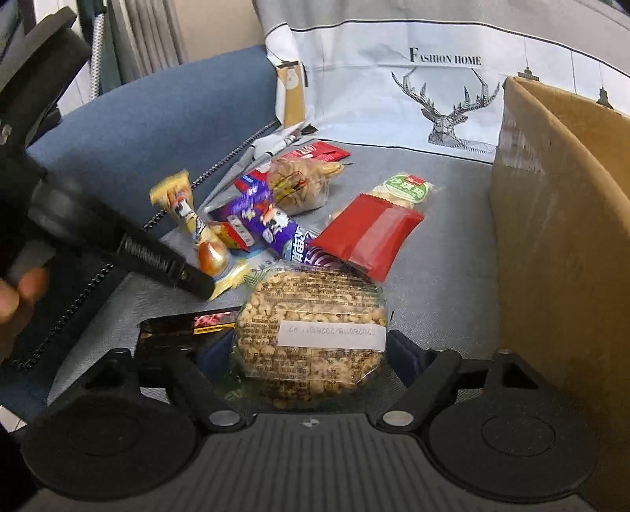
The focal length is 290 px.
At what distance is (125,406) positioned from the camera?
0.176 feet

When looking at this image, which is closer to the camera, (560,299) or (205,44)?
(560,299)

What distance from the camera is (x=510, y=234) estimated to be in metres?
0.179

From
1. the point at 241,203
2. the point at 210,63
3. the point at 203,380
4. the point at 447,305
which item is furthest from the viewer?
the point at 210,63

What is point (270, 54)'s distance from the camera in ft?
1.286

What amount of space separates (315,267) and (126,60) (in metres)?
0.767

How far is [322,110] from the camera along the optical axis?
48.1 centimetres

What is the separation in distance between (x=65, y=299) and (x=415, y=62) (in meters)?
0.577

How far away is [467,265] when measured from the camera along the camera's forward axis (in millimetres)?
210

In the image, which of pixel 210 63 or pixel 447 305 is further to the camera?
pixel 210 63

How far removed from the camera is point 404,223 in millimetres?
194

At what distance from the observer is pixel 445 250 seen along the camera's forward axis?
8.81 inches

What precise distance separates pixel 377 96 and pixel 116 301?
48.2cm

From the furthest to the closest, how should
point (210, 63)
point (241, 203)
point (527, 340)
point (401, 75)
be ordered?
point (401, 75) → point (210, 63) → point (241, 203) → point (527, 340)

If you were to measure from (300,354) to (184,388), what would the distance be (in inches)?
2.42

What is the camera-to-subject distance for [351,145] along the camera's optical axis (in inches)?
14.96

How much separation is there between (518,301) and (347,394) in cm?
11.3

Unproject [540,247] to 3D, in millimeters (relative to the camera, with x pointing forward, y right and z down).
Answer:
(117, 117, -9)

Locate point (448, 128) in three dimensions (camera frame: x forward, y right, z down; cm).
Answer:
(40.2, 21.9, -22.0)

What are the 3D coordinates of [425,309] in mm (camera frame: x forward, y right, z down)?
(187, 76, 30)

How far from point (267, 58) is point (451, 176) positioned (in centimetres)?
34.4

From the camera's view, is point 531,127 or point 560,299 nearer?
point 560,299

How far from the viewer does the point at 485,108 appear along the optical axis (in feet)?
1.215
